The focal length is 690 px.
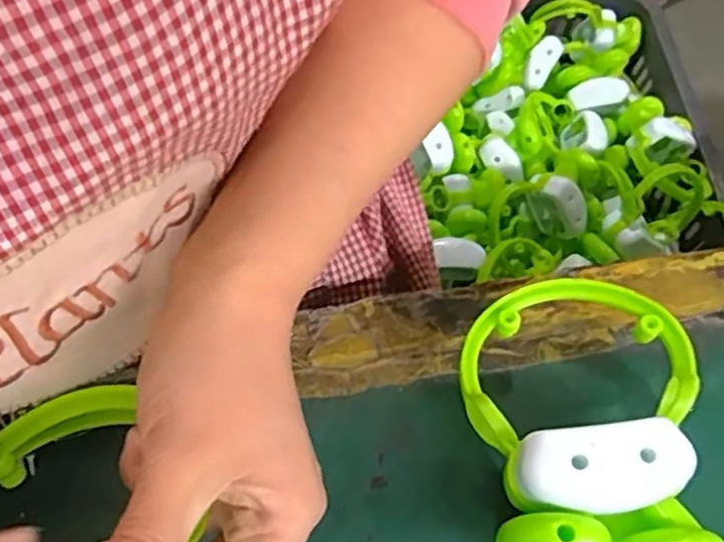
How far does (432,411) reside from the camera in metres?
0.322

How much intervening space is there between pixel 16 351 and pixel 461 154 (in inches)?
22.18

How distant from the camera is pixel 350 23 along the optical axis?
25.4 centimetres

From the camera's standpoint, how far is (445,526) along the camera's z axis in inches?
11.71

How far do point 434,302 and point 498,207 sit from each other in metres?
0.365

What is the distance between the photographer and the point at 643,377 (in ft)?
1.114

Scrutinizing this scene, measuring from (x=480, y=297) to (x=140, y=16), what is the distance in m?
0.230

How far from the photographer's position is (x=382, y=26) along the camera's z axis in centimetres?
25.5

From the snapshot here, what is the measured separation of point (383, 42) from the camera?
0.254 metres

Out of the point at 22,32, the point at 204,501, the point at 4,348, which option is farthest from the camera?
the point at 4,348

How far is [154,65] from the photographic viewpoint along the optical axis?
0.165 metres

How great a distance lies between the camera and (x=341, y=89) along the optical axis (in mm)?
248

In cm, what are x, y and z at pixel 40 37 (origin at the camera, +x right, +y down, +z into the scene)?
(-7.0, -5.0, 15.1)

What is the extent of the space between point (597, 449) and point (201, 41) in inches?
8.05

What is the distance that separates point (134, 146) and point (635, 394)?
0.263m

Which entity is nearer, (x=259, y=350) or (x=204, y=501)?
(x=204, y=501)

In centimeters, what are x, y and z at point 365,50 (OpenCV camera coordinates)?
(0.1, -7.7, 25.2)

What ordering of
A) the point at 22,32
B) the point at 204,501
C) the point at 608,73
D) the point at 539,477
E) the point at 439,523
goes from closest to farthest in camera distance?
the point at 22,32 → the point at 204,501 → the point at 539,477 → the point at 439,523 → the point at 608,73

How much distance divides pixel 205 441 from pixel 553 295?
189mm

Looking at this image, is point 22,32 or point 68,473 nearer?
point 22,32

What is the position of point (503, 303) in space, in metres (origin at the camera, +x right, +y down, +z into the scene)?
(0.065, 0.016, 0.321)

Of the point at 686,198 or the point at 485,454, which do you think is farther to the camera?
the point at 686,198

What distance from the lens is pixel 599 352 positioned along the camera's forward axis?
0.343m
